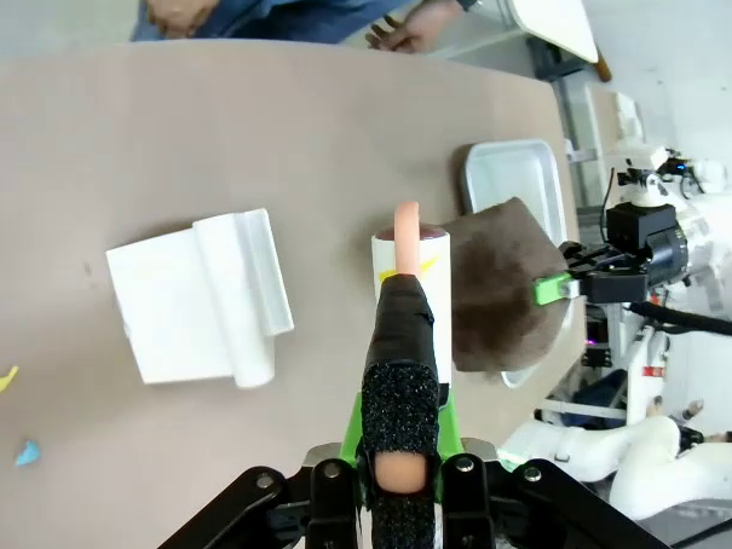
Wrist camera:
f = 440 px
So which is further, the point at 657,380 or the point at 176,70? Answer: point at 657,380
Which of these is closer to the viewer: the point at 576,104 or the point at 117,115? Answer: point at 117,115
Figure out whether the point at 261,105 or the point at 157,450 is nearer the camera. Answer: point at 157,450
